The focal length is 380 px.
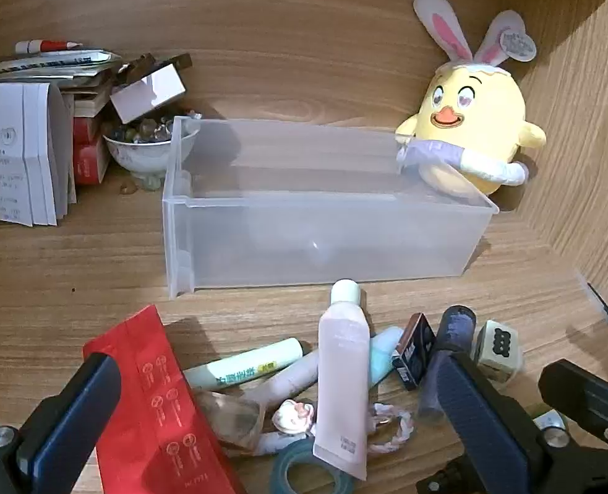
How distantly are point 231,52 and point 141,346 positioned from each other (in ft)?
1.174

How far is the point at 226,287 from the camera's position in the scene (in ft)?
0.880

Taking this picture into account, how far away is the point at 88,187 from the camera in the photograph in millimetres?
353

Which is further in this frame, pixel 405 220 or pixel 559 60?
pixel 559 60

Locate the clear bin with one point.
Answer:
(315,232)

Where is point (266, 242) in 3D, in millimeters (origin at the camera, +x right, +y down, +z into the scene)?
(-25, -3, 249)

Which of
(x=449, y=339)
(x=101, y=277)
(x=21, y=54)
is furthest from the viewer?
(x=21, y=54)

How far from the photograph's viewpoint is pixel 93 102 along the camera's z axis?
0.963ft

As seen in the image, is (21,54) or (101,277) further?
(21,54)

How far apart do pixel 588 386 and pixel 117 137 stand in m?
0.401

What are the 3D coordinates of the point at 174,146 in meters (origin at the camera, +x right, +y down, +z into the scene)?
(-0.098, -0.077, 0.273)

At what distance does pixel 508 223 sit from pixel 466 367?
41.6 centimetres

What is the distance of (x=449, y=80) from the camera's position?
412mm

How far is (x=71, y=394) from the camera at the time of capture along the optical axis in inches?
3.01

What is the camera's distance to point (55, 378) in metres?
0.178

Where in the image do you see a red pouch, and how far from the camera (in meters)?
(171,442), 0.136 meters

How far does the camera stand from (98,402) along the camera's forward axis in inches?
3.33

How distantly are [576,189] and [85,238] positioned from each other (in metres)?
0.532

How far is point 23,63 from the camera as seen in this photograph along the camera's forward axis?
0.250 meters
